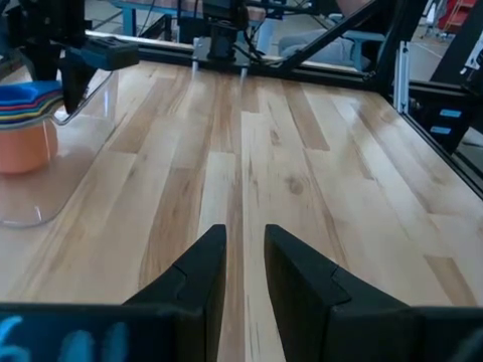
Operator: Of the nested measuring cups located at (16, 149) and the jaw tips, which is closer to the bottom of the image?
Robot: the jaw tips
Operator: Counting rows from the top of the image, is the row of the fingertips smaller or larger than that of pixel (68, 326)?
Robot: smaller
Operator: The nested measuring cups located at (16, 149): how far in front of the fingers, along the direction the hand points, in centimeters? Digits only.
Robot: 22.0
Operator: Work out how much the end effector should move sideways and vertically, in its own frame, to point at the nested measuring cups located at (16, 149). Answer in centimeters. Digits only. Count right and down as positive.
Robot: (-21.5, 2.3)
